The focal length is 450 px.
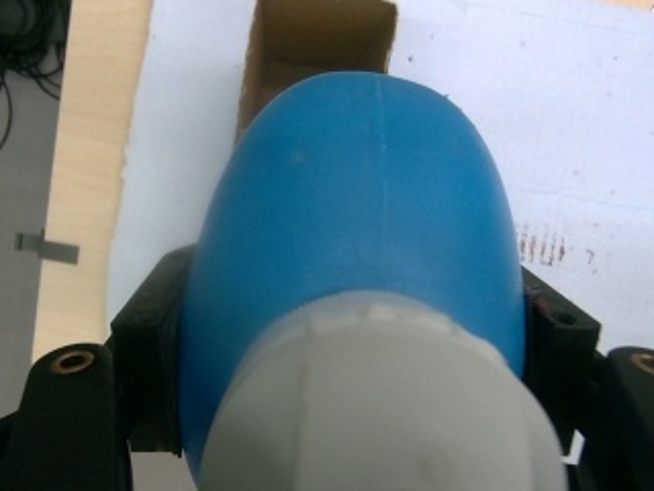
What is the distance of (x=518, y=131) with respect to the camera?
1.619 ft

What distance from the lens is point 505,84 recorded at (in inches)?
19.20

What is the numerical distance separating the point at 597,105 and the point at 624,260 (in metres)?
0.173

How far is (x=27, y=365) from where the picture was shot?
1105 mm

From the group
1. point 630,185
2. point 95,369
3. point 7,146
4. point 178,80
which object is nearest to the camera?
point 95,369

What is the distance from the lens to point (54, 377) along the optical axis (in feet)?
0.205

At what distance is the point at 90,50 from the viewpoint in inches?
17.96

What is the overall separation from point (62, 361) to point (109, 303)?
0.453 meters

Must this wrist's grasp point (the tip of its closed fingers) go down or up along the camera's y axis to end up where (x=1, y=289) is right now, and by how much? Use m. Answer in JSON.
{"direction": "down", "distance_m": 0.108}

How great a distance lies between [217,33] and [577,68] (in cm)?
38.3

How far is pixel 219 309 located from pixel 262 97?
0.420m

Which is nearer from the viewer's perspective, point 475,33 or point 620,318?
point 475,33

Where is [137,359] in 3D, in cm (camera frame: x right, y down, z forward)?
(-3.1, 1.9, 7.1)

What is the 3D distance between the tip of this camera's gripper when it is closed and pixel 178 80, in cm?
41.8

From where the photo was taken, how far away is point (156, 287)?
82 mm

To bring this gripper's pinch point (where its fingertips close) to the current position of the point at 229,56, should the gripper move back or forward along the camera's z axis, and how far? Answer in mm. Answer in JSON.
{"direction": "forward", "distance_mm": 345}

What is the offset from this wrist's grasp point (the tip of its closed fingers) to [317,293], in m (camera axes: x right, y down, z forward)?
(-0.001, 0.000, -0.048)

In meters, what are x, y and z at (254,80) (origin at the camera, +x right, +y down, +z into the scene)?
(-0.059, -0.133, 0.356)

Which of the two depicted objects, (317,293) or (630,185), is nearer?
(317,293)

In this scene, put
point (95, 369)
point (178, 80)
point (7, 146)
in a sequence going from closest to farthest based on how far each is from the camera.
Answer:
point (95, 369) → point (178, 80) → point (7, 146)

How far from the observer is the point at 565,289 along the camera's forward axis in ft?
1.692

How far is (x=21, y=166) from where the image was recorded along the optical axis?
3.497ft

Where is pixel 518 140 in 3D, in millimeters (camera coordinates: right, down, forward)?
(204, -113, 494)

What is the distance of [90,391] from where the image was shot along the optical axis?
0.196ft

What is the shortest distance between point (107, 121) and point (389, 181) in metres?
0.481

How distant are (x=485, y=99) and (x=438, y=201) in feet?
1.518
